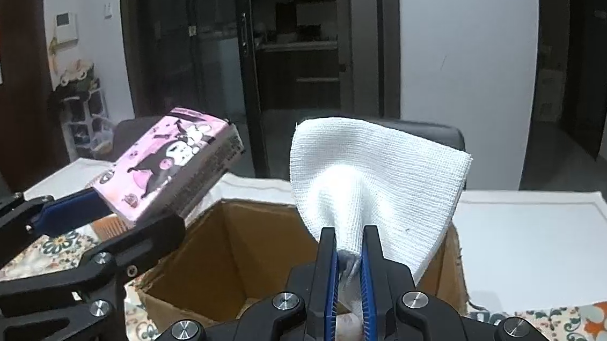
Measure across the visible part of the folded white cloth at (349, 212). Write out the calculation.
Real span: about 6.7 cm
Edge pixels: (292, 193), (440, 243)
Span in the image = sqrt((440 - 292)^2 + (243 - 193)^2) = 156 px
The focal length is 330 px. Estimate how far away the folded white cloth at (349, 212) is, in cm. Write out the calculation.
Depth = focal length * real span / span in the image = 330 * 6.7 / 156 = 14.2 cm
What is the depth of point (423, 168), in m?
0.129
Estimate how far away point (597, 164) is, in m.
2.186
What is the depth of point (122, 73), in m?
1.645
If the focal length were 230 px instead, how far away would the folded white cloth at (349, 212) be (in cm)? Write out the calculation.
Depth = focal length * real span / span in the image = 230 * 6.7 / 156 = 9.9 cm
